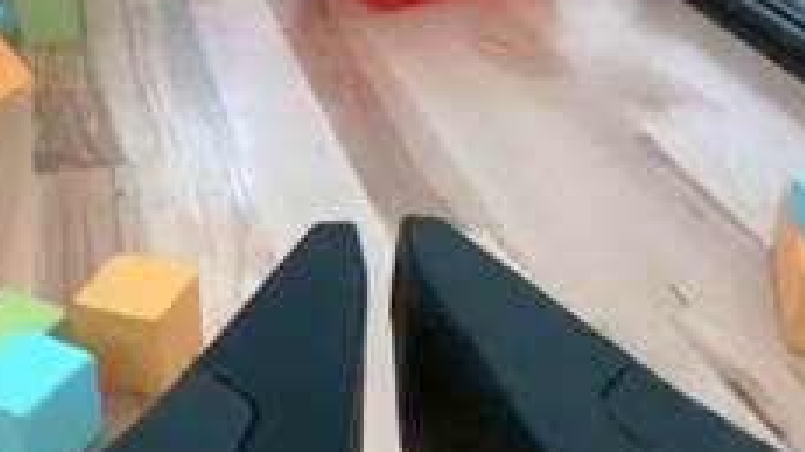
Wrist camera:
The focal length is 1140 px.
To pick up the orange block at x=134, y=317, how wide is it across?
Answer:
approximately 4.0 centimetres
What's the distance to the orange block at x=134, y=317 from the camera position?
Answer:
approximately 34.0 centimetres
